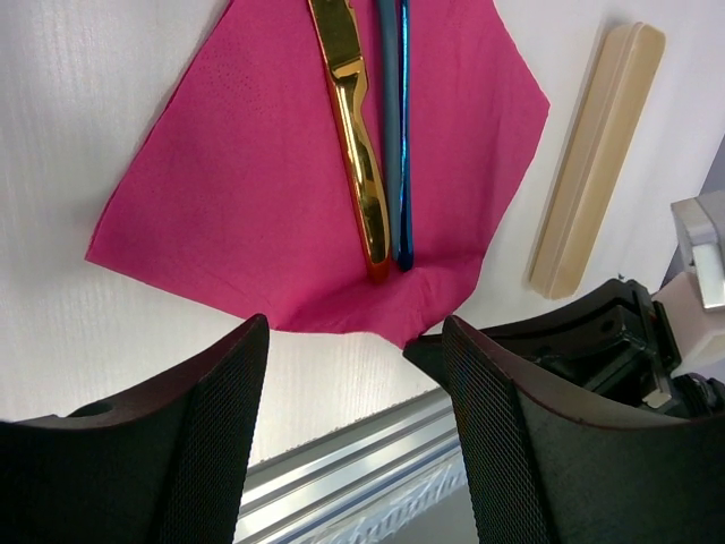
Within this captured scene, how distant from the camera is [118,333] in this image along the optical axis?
176mm

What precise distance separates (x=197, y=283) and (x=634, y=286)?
21.5 centimetres

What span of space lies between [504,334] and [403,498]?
0.675ft

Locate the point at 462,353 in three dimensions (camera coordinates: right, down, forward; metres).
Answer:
(0.029, 0.023, 0.132)

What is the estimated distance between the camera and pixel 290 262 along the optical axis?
21.3 centimetres

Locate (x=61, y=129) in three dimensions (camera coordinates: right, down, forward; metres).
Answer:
(-0.096, -0.046, 0.141)

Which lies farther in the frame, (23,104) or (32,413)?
(32,413)

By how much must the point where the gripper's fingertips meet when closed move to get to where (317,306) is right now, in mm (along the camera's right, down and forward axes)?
(-21, -2, 83)

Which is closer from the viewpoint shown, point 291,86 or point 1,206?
point 1,206

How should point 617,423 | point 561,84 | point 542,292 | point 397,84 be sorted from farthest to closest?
1. point 542,292
2. point 561,84
3. point 397,84
4. point 617,423

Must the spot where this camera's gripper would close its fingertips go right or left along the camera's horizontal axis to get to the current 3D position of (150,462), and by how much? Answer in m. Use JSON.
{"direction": "left", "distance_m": 0.030}

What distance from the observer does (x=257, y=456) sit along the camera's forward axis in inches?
9.88

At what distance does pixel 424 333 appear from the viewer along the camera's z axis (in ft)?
0.966

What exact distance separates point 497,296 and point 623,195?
0.593 feet

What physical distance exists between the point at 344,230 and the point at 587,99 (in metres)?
0.212

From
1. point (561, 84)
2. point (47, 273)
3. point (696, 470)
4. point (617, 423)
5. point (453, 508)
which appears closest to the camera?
point (696, 470)

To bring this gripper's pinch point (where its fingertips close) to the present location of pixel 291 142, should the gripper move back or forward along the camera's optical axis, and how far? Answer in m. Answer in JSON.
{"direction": "forward", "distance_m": 0.041}

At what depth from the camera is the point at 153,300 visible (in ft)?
0.591

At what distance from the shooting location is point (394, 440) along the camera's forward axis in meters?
0.333

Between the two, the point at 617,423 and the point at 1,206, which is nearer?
the point at 617,423

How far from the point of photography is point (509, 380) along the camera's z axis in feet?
0.309

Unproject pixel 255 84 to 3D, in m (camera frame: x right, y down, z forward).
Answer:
(-0.042, -0.074, 0.172)

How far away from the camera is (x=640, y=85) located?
1.006 feet

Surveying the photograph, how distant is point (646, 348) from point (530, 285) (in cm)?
17.7

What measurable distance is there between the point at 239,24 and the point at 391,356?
0.205 m

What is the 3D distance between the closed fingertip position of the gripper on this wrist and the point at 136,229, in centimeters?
8.9

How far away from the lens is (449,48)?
0.727ft
